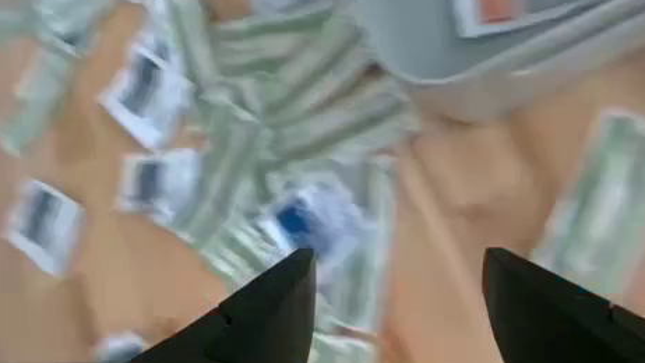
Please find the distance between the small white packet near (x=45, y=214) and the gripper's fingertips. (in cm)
29.7 centimetres
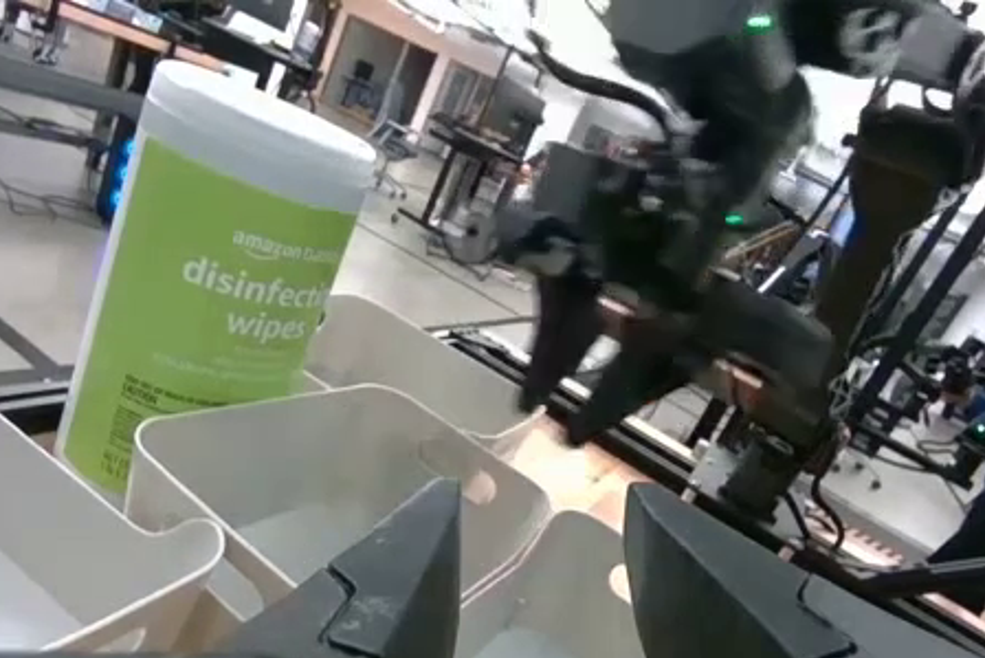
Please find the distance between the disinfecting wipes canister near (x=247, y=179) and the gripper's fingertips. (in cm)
24.4 centimetres
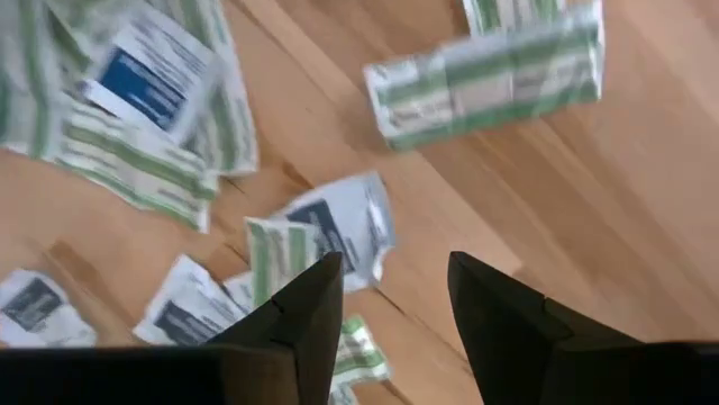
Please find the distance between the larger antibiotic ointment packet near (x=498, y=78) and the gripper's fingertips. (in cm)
8.5 centimetres
